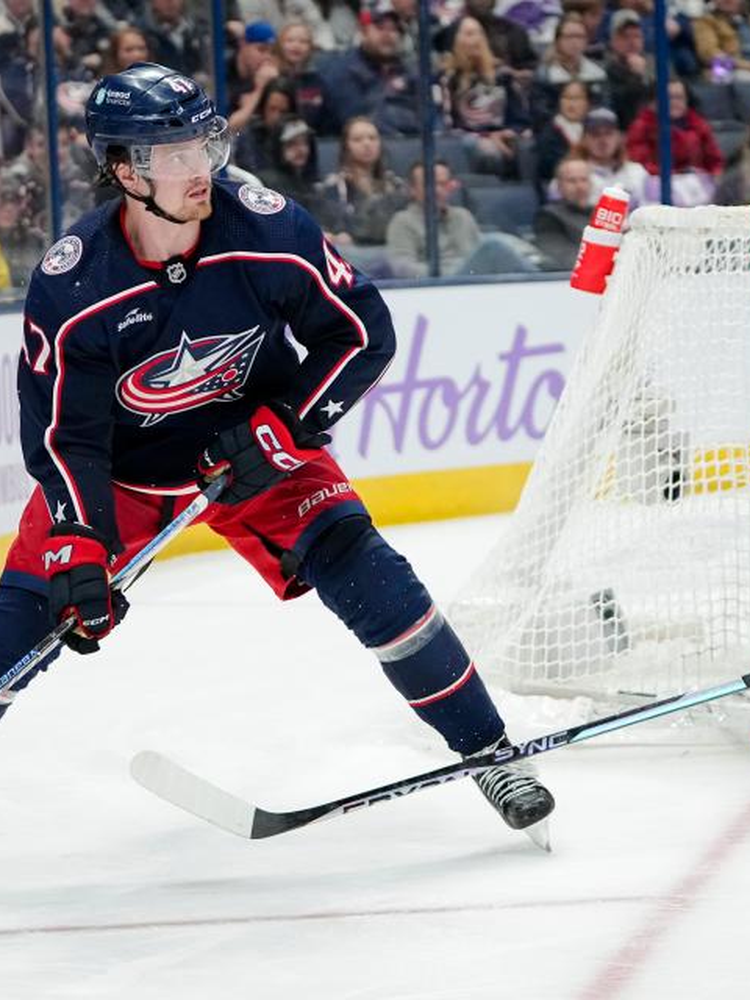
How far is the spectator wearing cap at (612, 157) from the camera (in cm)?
1506.2
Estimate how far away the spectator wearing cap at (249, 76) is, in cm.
1431.2
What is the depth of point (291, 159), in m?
14.406
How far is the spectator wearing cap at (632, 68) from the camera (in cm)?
1506.2
